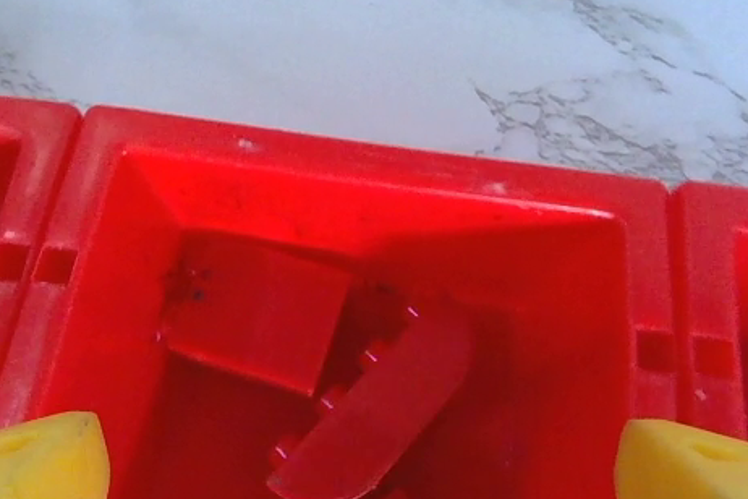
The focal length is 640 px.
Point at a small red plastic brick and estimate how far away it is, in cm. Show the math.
Position in the image: (253, 308)
Opposite edges: (168, 283), (332, 335)
Apparent size = √((332 − 168)² + (335 − 283)²) = 172 px
Real size ≈ 4.4 cm
Depth = focal length × real size / apparent size = 640 × 4.4 / 172 = 16.4 cm
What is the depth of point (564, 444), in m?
0.142
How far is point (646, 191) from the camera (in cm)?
12.6
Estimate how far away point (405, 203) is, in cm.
13.0
